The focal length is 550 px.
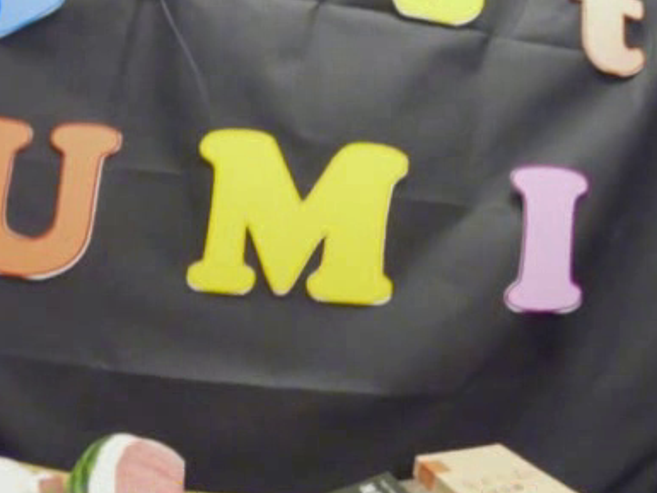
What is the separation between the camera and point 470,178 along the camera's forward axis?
966 mm

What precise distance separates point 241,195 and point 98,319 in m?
0.347

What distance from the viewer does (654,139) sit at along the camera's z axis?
1.006 meters

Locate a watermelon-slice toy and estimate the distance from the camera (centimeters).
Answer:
(123, 481), 59.1 centimeters

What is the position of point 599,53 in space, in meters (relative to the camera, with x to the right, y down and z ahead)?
(0.572, -0.480, 1.006)

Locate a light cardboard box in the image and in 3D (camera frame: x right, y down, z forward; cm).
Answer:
[505, 487], at (22.9, 36.2, 63.0)

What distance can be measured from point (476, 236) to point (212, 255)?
1.515 feet

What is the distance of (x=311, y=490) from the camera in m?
0.911

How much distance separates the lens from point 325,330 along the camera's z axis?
3.028ft

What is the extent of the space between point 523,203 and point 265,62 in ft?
1.808

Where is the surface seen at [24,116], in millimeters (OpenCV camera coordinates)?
(-553, -271, 862)

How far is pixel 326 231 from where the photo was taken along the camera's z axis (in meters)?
0.929

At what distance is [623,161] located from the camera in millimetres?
982

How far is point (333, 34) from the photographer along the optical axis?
36.79 inches

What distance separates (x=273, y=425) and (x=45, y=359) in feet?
1.405

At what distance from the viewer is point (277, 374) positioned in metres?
0.908
